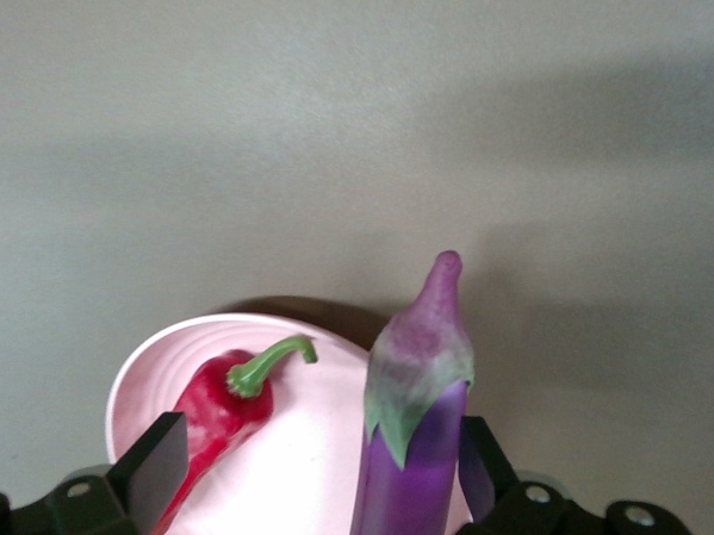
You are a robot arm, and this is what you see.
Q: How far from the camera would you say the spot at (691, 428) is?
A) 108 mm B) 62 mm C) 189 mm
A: C) 189 mm
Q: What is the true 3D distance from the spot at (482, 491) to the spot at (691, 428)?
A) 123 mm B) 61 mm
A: A) 123 mm
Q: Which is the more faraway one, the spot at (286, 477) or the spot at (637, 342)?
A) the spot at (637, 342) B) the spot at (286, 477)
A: B) the spot at (286, 477)
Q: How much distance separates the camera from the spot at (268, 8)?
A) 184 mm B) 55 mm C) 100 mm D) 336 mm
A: A) 184 mm
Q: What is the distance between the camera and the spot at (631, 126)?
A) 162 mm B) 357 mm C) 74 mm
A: A) 162 mm
